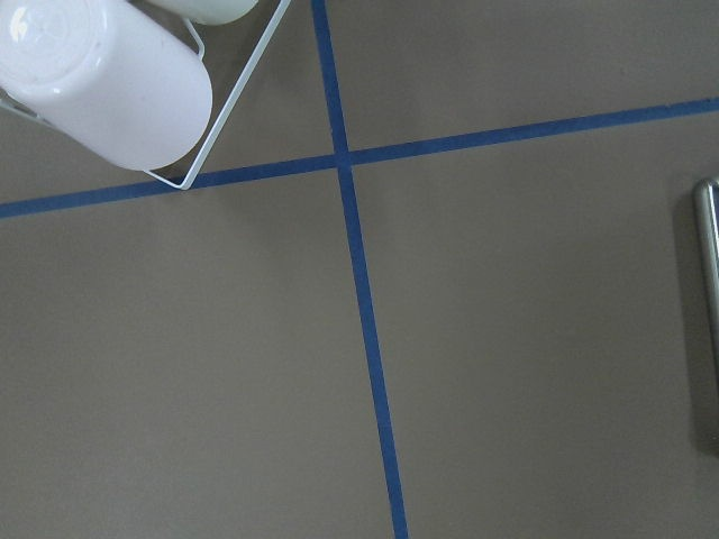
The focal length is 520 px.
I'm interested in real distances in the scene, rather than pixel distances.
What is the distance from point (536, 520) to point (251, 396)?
227 millimetres

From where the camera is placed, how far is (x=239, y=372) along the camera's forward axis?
37.1cm

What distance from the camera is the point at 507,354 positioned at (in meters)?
0.375

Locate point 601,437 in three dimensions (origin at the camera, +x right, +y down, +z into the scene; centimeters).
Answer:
(17.6, 12.0, 38.0)

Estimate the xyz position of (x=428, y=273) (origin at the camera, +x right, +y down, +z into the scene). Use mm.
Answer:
(49, 1, 371)

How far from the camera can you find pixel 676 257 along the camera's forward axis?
37.5 cm

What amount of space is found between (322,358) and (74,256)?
0.187 metres

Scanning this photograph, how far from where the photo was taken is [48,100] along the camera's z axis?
20.4cm

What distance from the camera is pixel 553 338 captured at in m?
0.376

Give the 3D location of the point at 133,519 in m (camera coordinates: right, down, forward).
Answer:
(-0.163, 0.177, 0.373)

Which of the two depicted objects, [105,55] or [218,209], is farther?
[218,209]

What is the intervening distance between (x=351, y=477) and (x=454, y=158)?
24.0 cm

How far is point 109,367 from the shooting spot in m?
0.368

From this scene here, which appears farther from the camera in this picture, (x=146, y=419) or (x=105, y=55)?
(x=146, y=419)

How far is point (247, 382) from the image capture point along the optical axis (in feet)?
1.217

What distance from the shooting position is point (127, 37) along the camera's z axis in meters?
0.212

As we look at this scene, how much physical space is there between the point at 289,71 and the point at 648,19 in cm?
25.6

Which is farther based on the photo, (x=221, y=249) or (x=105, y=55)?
(x=221, y=249)

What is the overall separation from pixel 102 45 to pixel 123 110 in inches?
1.19

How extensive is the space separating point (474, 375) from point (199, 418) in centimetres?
19.9

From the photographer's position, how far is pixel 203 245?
0.366 metres
